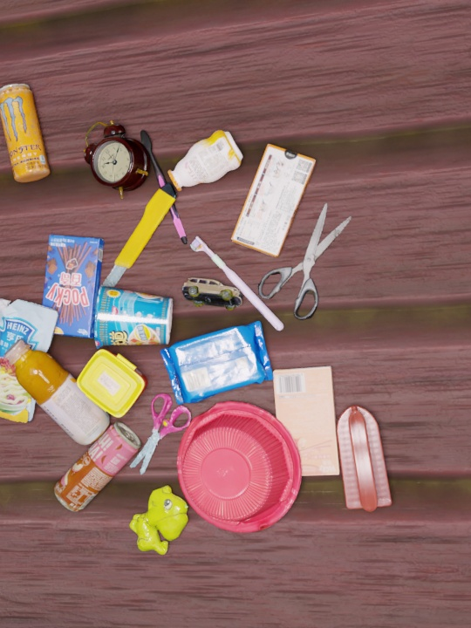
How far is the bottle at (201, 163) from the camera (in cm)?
119.3
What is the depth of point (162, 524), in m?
1.21
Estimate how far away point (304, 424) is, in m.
1.16
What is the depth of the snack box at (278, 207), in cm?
118.7
